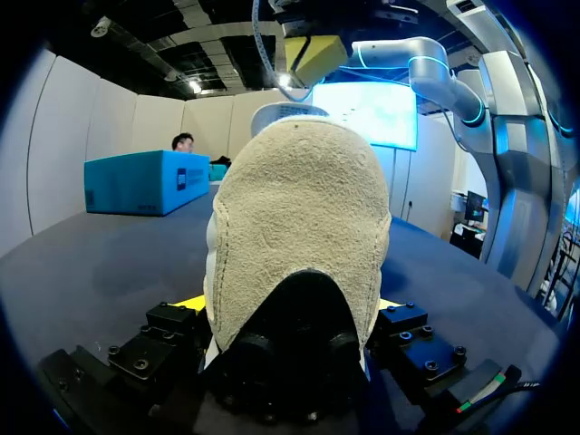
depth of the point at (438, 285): 17.6 cm.
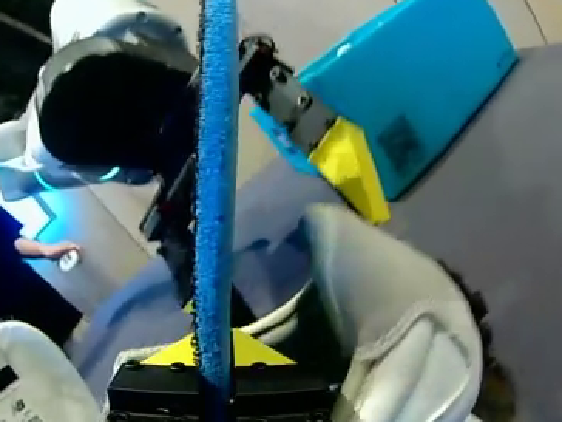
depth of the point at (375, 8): 156.5 cm.
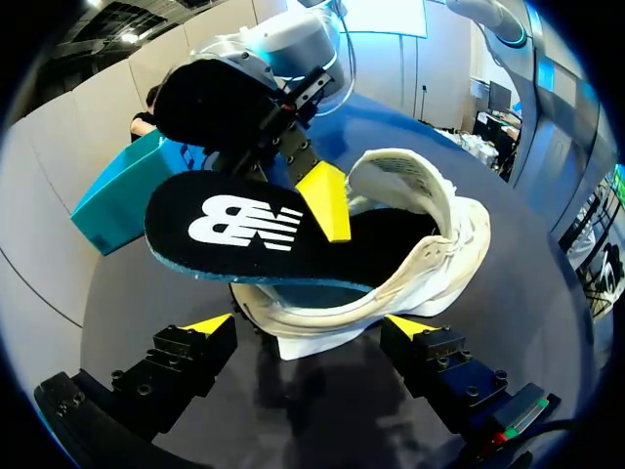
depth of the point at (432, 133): 44.8 cm.
